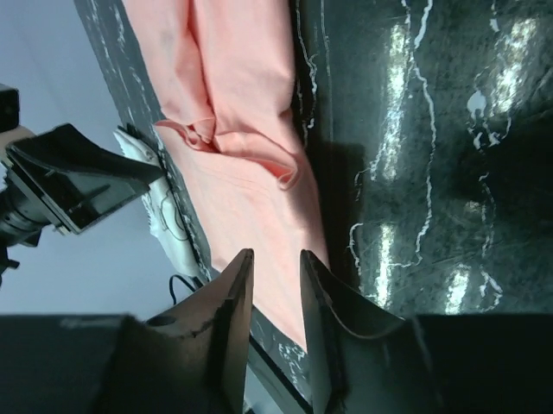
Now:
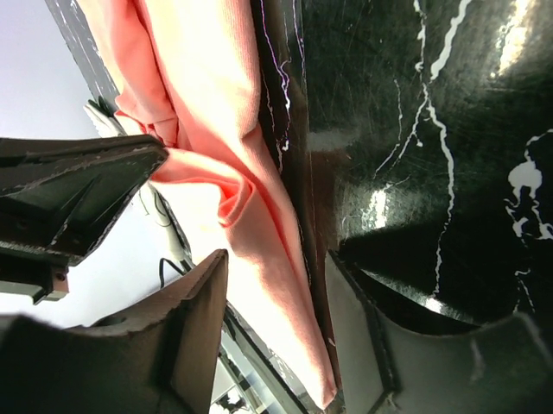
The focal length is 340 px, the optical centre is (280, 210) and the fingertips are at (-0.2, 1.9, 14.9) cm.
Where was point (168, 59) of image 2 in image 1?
[215, 66]
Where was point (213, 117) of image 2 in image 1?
[253, 106]
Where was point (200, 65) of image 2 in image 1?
[245, 65]
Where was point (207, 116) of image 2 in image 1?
[247, 106]
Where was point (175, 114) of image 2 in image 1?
[215, 114]
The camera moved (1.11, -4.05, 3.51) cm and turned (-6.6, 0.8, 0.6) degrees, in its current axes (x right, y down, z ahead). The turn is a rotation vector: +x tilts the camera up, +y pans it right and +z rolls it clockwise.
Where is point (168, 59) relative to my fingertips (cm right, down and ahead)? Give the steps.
In image 1: (215, 66)
Lens distortion: small
Without the rotation = (215, 66) rotated by (6.6, -0.8, -0.6) degrees = (204, 17)
Disparity in y = 17 − 59 = -42 px
Pixels from centre = 17 − 210 = -193 px
Depth = (focal length × move down − pixels from centre × move ahead) / disparity = (340 × (-4.05) − (-193) × 3.51) / (-42) = (-1377 − (-677.43)) / (-42) = -699.57 / (-42) = 16.7 cm
Right of the camera = (x − centre x) × depth / focal length = (168 − 280) × 16.7 / 340 = -5.5 cm
Down from the camera = (y − centre y) × depth / focal length = (59 − 210) × 16.7 / 340 = -7.4 cm
From the fingertips = (right, down, depth) − fingertips = (-5.5, -7.4, 16.7) − (-0.2, 1.9, 14.9) = (-5.3, -9.3, 1.8) cm
If I closed now, would that point be between the fingertips? no
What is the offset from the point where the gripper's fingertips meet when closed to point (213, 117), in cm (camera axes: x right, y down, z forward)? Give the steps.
In image 1: (253, 106)
Lens distortion: small
Without the rotation = (253, 106) rotated by (6.6, -0.8, -0.6) degrees = (246, 62)
Disparity in y = 62 − 117 = -55 px
Pixels from centre = 62 − 210 = -148 px
Depth = (focal length × move down − pixels from centre × move ahead) / disparity = (340 × (-4.05) − (-148) × 3.51) / (-55) = (-1377 − (-519.48)) / (-55) = -857.52 / (-55) = 15.6 cm
Right of the camera = (x − centre x) × depth / focal length = (213 − 280) × 15.6 / 340 = -3.1 cm
Down from the camera = (y − centre y) × depth / focal length = (117 − 210) × 15.6 / 340 = -4.3 cm
From the fingertips = (right, down, depth) − fingertips = (-3.1, -4.3, 15.6) − (-0.2, 1.9, 14.9) = (-2.9, -6.2, 0.7) cm
If I closed now, would that point be between the fingertips? no
